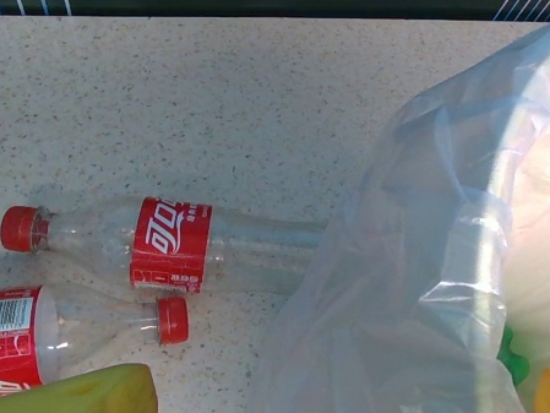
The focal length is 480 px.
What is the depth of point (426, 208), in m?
0.092
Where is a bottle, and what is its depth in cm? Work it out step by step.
Position in the image: (136, 242)
Edges: (153, 287), (165, 200)
Apparent span = sqrt((165 - 153)^2 + (287 - 200)^2) = 88 px
Actual span: about 5.8 cm
Distance = focal length * actual span / apparent span = 480 * 5.8 / 88 = 31.6 cm
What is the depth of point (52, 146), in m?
0.372
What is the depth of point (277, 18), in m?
0.502
